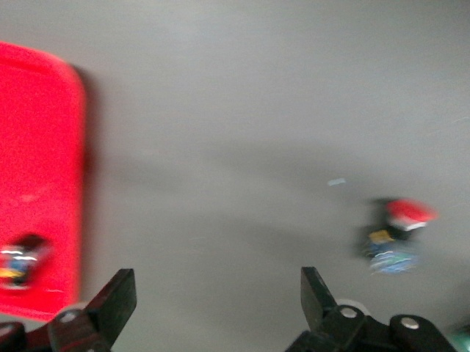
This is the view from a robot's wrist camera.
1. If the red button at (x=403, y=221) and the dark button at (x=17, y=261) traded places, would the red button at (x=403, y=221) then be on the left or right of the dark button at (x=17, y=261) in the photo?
left
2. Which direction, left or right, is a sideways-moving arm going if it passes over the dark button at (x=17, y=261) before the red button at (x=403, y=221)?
right
